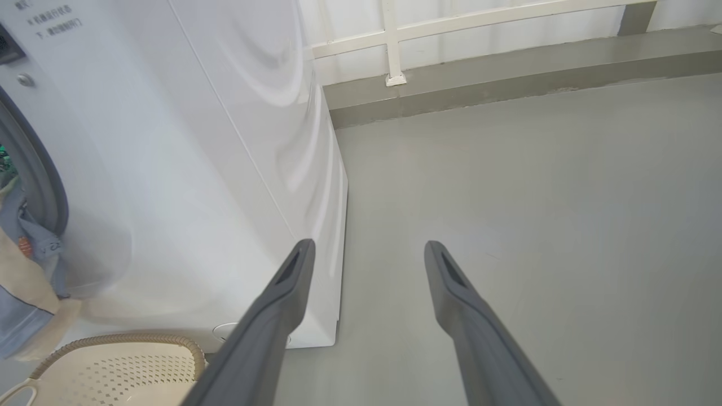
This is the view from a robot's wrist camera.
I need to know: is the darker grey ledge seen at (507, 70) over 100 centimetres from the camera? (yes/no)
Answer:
no
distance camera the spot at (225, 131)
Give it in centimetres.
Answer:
19.4 centimetres
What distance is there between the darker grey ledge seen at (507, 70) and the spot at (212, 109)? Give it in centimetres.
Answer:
86.4 centimetres
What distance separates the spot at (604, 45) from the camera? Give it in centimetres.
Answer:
79.5 centimetres
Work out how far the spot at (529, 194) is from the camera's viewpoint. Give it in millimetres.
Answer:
535 millimetres
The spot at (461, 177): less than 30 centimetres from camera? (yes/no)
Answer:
no
